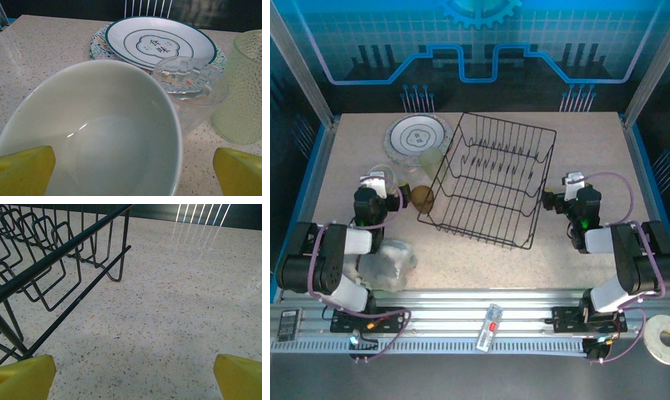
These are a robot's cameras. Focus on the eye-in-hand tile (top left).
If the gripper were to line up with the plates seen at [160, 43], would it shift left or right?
right
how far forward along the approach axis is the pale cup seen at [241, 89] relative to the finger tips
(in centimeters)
Approximately 7.6 centimeters.
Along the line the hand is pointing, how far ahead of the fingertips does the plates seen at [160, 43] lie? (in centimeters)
It's 26.2 centimeters.
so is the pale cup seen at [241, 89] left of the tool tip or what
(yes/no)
no
